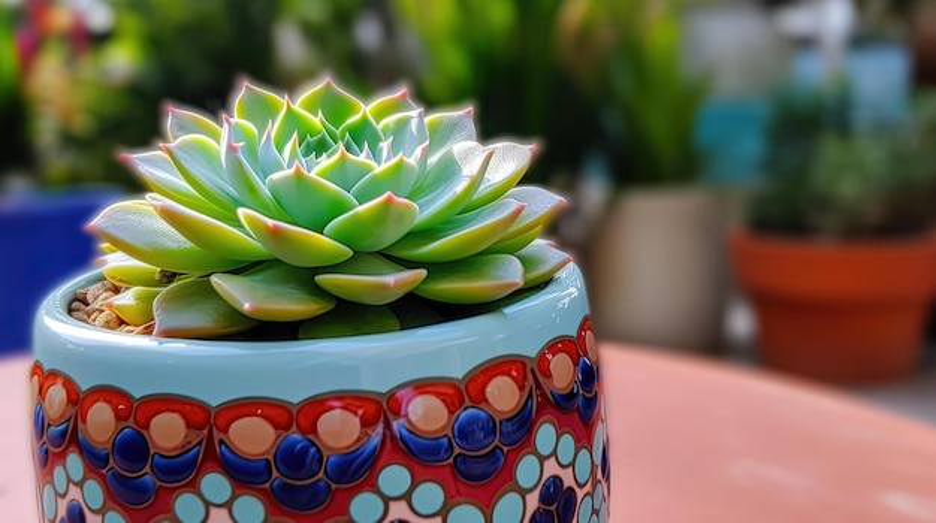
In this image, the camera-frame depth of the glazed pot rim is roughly 13 in.
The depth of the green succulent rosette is 14 in.
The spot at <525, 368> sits 14 in from the camera.
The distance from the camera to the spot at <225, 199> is 14 in.
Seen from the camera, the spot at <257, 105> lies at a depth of 16 in.
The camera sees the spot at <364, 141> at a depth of 16 in.
